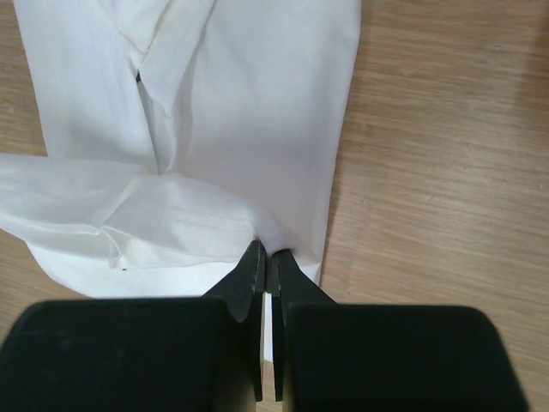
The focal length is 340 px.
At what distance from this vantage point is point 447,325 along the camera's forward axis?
1.30 inches

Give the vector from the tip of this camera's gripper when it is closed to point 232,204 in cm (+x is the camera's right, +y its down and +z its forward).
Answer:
(-1.8, -1.8, 1.1)

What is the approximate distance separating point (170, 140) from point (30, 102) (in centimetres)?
13.3

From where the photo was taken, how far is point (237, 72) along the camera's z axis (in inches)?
7.89

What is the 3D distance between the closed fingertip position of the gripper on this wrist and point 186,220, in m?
0.05

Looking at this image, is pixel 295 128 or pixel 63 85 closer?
pixel 295 128

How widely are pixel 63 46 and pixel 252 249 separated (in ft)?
0.70

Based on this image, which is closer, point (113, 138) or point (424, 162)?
point (424, 162)

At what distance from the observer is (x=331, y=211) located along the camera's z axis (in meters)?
0.23

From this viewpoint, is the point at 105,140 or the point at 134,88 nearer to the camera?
the point at 134,88

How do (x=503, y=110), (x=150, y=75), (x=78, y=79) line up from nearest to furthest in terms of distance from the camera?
1. (x=503, y=110)
2. (x=150, y=75)
3. (x=78, y=79)

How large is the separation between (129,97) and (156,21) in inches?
2.06

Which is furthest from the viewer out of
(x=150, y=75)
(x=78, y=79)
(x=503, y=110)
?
(x=78, y=79)

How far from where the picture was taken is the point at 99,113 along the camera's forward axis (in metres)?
0.24

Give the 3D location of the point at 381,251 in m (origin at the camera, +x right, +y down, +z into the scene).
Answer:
(0.072, 0.031, 0.227)

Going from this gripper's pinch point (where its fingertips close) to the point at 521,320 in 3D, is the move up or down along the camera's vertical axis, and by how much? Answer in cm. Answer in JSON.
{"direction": "down", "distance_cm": 5.8}

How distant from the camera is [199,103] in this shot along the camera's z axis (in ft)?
0.70

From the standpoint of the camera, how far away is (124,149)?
0.788 feet

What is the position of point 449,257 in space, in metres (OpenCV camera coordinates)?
(0.112, 0.034, 0.215)

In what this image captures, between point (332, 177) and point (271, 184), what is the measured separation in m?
0.04

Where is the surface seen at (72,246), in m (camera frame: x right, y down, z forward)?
(-0.129, 0.026, 0.211)

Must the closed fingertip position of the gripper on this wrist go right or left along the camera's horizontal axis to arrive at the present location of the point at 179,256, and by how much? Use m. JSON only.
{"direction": "left", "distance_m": 0.048}

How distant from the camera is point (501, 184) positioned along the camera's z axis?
0.621 feet

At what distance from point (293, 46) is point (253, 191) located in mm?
93

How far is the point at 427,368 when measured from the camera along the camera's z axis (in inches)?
1.20

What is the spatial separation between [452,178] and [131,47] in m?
0.21

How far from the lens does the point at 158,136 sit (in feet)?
0.74
